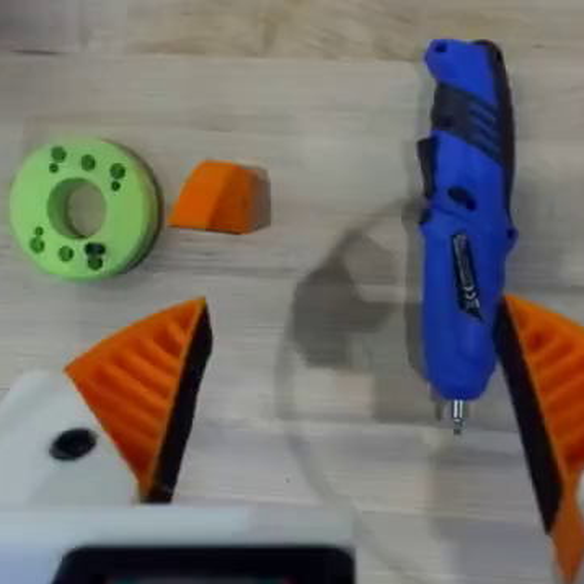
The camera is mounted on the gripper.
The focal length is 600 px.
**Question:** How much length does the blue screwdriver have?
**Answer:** 20.0 centimeters

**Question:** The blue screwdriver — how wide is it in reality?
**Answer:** 5.4 centimeters

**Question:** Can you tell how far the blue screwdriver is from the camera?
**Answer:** 32.9 centimeters

